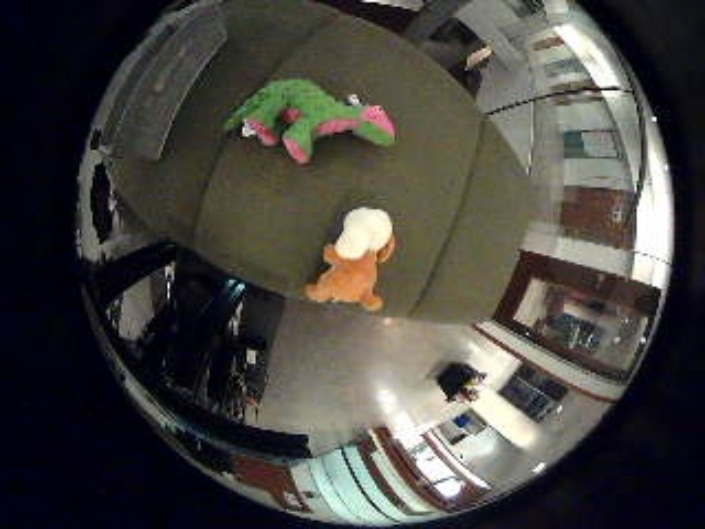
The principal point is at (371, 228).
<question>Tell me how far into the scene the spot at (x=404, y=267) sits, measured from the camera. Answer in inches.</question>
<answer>It's about 15.5 in away.</answer>
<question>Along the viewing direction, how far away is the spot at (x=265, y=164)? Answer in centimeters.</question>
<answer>Close to 25.7 cm.</answer>
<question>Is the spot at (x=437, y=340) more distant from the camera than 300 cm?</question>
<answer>no</answer>
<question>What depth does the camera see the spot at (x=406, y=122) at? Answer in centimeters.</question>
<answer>Maybe 34.0 cm.</answer>
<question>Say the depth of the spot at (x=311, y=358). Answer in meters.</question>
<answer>Roughly 0.833 m from the viewpoint.</answer>
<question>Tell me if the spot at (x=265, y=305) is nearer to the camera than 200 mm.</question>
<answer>no</answer>
